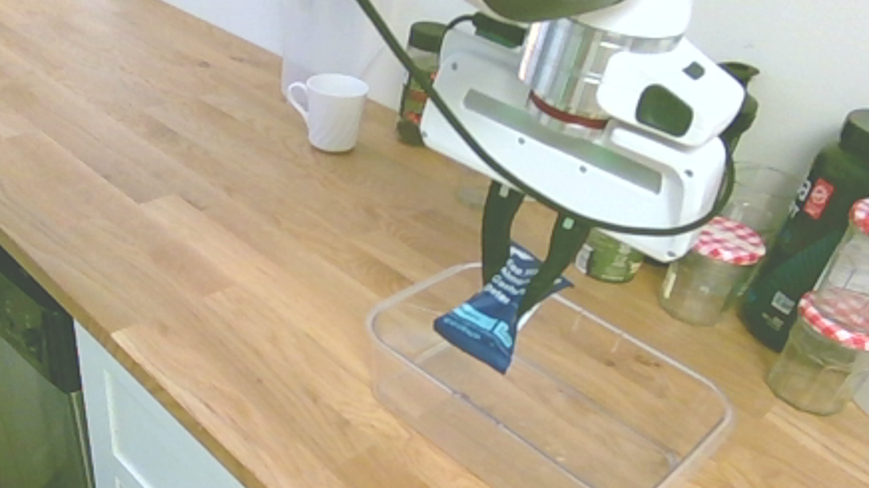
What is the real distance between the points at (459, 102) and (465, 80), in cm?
1.6
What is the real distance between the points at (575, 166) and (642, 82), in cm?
7.4
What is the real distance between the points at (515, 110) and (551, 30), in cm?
6.9
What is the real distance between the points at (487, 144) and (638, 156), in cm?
10.1
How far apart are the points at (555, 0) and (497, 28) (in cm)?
13.9
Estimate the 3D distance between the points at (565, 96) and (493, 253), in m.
0.145
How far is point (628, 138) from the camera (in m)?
0.449
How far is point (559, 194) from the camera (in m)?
0.505
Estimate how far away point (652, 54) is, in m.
0.426
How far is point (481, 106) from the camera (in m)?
0.516
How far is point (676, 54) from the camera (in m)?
0.438
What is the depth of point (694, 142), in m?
0.425
